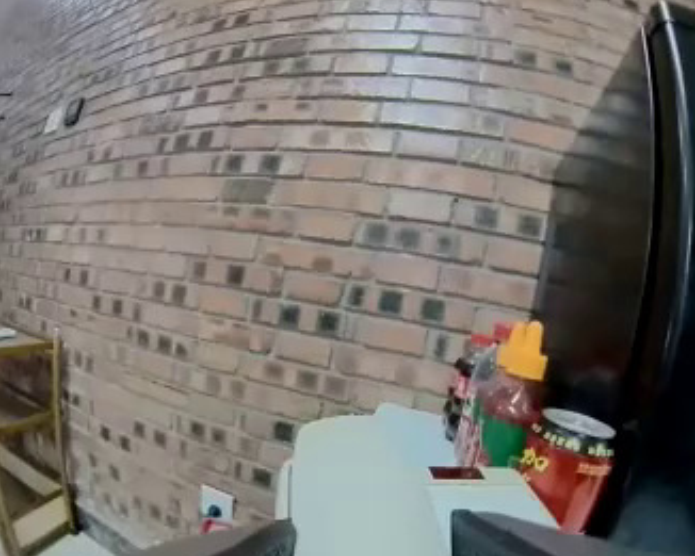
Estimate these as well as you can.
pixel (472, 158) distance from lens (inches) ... 22.8
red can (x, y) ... (572, 459)
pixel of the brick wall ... (305, 182)
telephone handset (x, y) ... telephone handset not found
